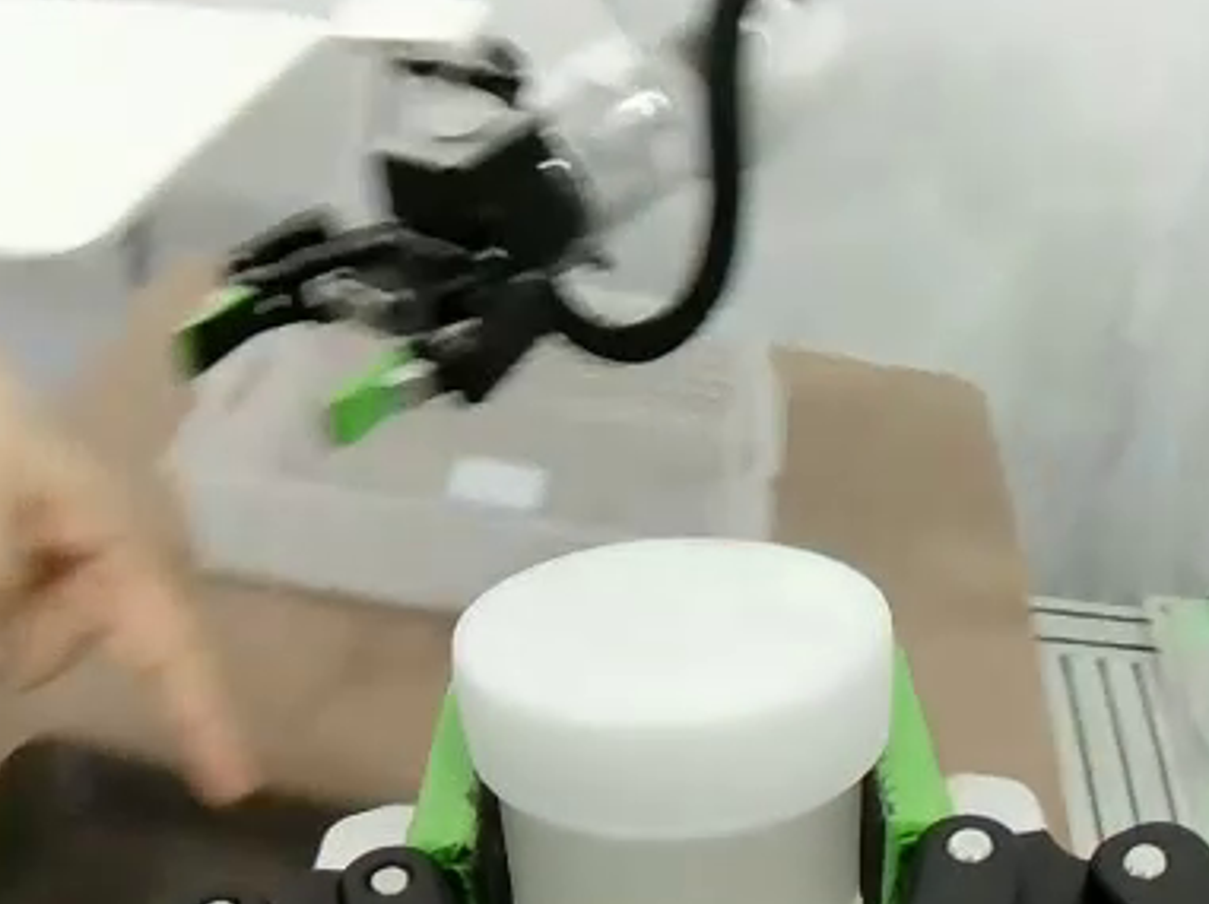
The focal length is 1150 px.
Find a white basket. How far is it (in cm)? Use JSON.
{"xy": [588, 452], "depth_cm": 67.8}
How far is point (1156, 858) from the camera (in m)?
0.093
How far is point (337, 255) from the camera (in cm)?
48.1
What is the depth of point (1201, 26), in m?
1.370
